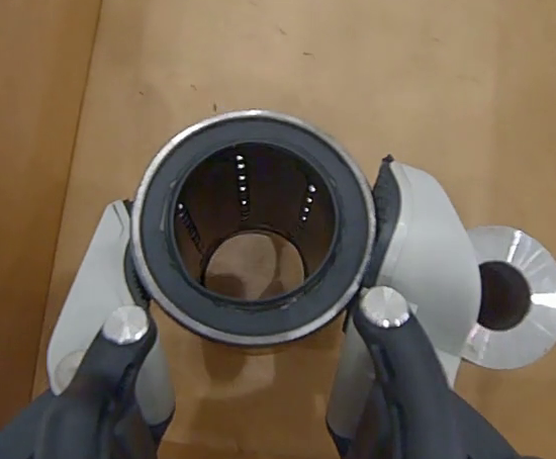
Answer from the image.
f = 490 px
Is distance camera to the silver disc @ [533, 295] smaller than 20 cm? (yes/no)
Yes

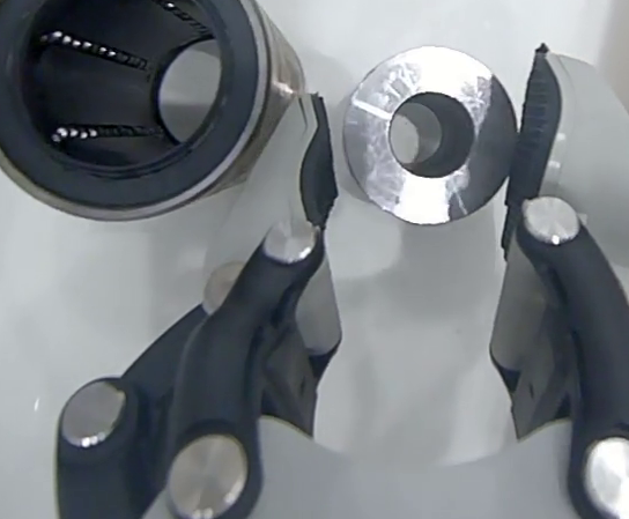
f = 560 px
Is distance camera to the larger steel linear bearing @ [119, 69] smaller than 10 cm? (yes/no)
No

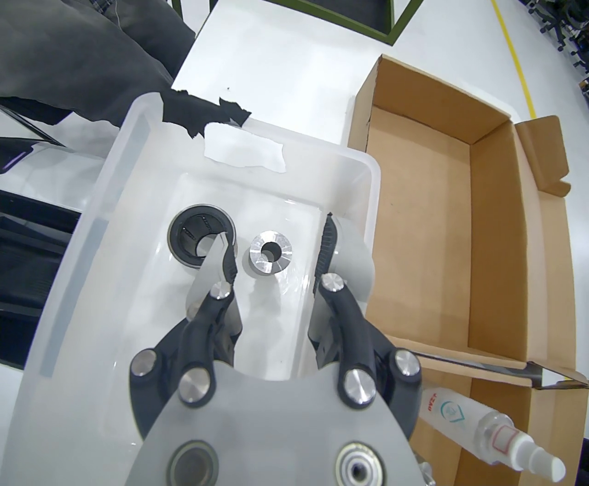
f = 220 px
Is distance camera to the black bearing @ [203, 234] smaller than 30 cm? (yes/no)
Yes

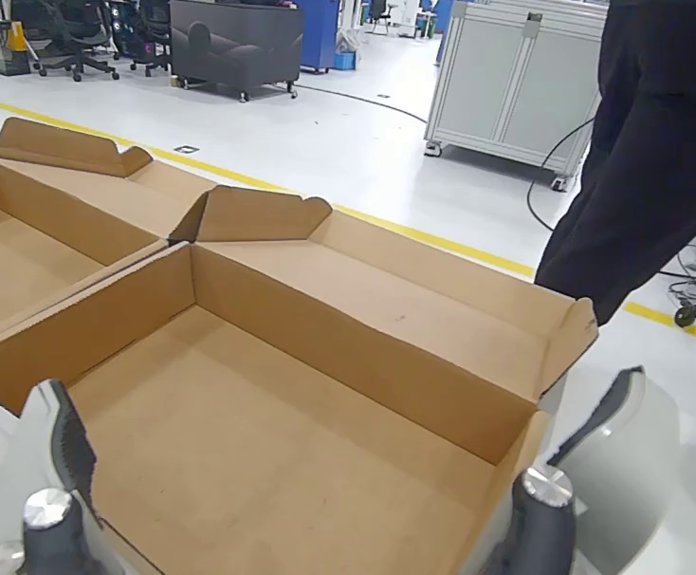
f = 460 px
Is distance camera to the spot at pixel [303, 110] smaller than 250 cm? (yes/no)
No

